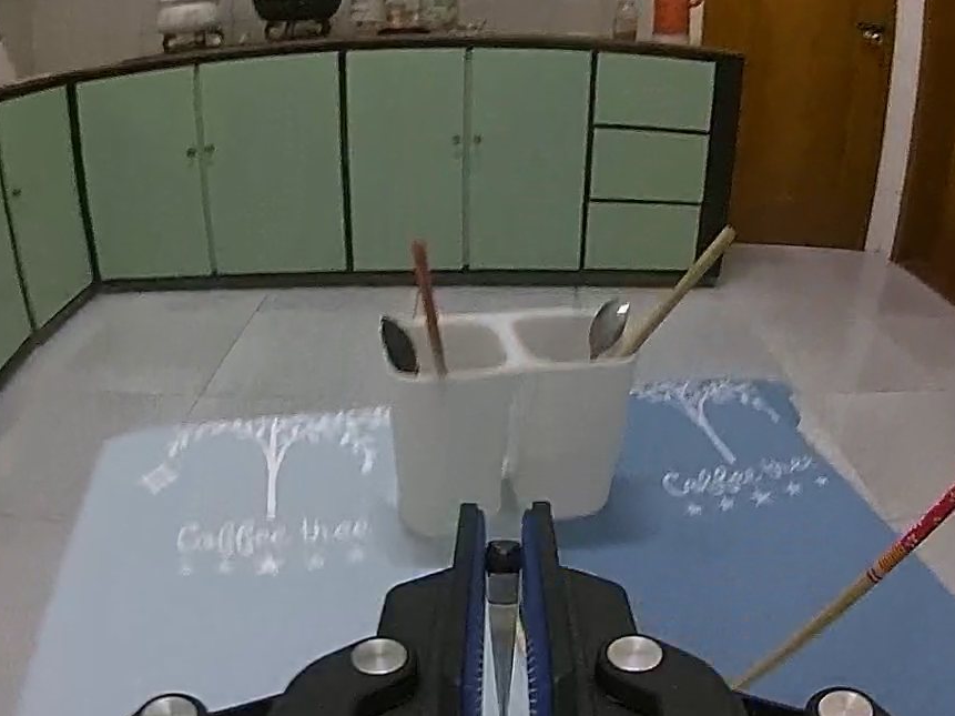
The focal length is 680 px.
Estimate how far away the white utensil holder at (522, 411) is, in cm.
41.4
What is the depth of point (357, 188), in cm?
200.2
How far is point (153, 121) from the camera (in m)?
1.86
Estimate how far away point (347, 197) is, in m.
2.01
